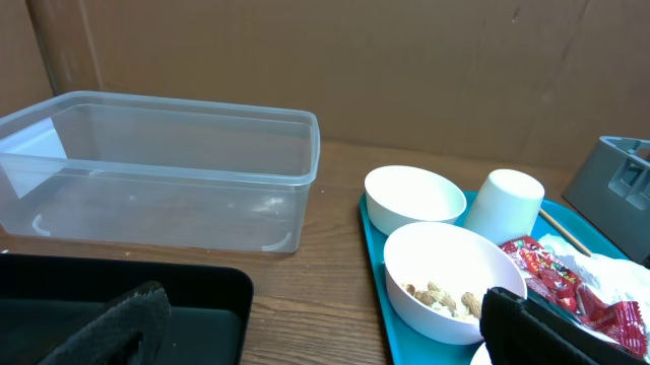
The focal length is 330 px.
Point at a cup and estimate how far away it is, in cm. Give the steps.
Pixel: (502, 216)
Endpoints: (478, 192), (534, 221)
Apparent size = sqrt((534 - 478)^2 + (221 - 192)^2) = 63 px
Actual size: about 6.4 cm
Depth = focal length * actual size / apparent size = 330 * 6.4 / 63 = 33.5 cm
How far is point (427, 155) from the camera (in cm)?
60.9
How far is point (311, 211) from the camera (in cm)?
42.0
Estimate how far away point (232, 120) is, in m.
0.439
